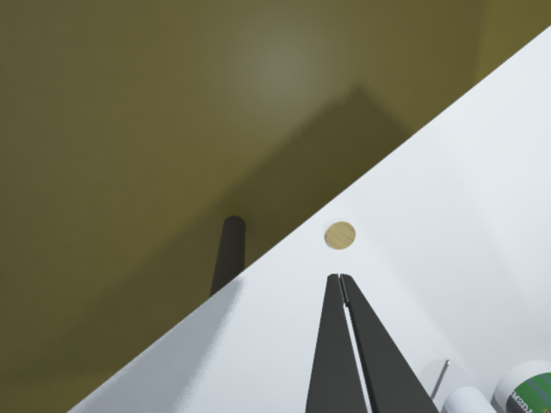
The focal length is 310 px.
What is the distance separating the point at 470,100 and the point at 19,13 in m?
1.29

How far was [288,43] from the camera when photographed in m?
1.04

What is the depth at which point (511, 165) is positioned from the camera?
0.787 ft

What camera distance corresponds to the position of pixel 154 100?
1.07 meters

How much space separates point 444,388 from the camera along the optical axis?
1.041ft

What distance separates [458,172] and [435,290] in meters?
0.11

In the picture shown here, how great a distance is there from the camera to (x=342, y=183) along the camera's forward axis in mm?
1227

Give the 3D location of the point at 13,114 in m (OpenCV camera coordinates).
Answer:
(-0.880, -0.311, 1.047)

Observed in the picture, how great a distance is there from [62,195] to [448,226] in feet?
4.24

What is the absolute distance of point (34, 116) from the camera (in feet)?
3.46

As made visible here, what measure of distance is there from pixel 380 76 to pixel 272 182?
54.0cm

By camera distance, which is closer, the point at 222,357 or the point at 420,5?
the point at 222,357

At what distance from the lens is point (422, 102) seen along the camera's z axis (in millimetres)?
1146

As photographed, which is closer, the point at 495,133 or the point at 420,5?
the point at 495,133

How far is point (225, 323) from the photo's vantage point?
268 millimetres

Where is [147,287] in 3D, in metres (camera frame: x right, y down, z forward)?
(-0.538, 0.342, 1.313)

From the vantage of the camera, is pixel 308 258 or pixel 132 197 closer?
pixel 308 258
